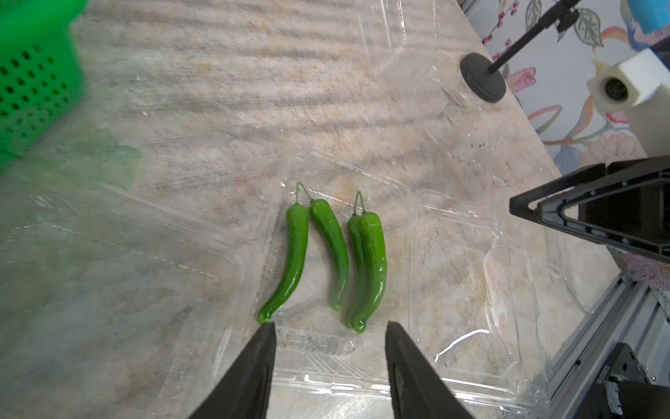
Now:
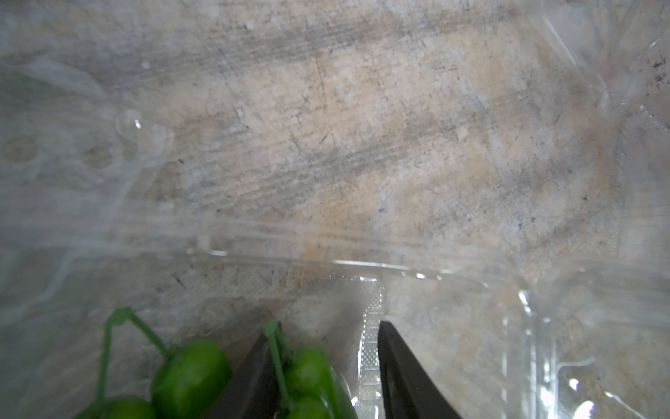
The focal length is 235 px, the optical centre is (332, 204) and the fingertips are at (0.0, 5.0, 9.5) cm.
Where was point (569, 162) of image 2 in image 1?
[442, 180]
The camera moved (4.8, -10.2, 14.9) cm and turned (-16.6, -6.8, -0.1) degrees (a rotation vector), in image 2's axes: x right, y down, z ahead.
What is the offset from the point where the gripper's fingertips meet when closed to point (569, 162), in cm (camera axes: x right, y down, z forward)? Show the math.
Same point in image 1: (442, 180)
Lens distortion: small
Without the rotation = (442, 180) rotated by (16.6, 6.8, 0.1) degrees = (489, 103)
Disparity in x = 489 - 569 = -80 px
Pixels from centre = 489 - 332 = 157 px
Depth = (focal length * move right - pixels from centre * move ahead) / disparity = (235 * 4.8 - 157 * 14.9) / (-80) = (1128 - 2339.3) / (-80) = -1211.3 / (-80) = 15.1 cm
Right of the camera: about 15.3 cm
Down from the camera: about -2.5 cm
Offset = (right, down, depth) - fingertips = (15.3, -2.5, 15.1) - (0.0, 5.0, 9.5) = (15.3, -7.5, 5.6) cm
Would closing now pinch that exact spot? no
